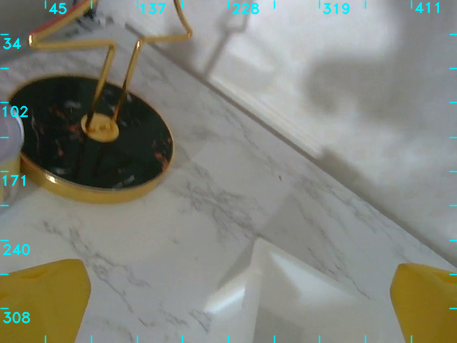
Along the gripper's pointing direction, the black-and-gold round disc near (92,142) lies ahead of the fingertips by 19.5 centimeters.
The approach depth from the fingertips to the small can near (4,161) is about 10.2 centimeters.
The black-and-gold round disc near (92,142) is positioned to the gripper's left.
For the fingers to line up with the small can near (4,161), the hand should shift 15.2 centimeters to the left.
